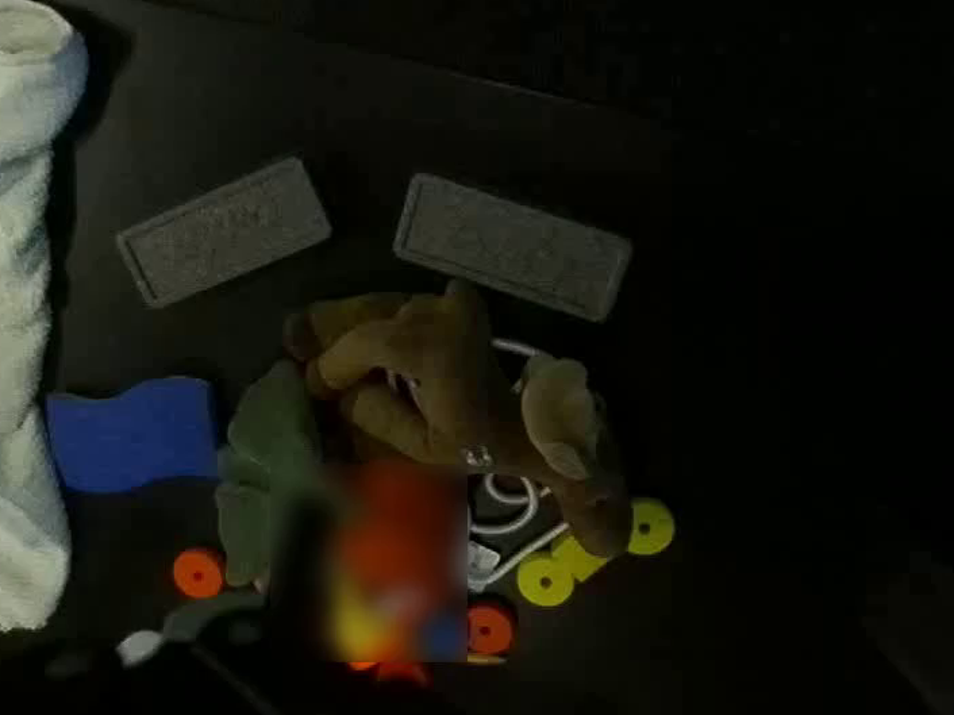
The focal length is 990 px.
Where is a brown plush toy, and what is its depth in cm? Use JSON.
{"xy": [469, 427], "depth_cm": 54.5}
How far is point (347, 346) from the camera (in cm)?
56.8
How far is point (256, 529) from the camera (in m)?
0.597
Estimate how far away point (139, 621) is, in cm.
70.5
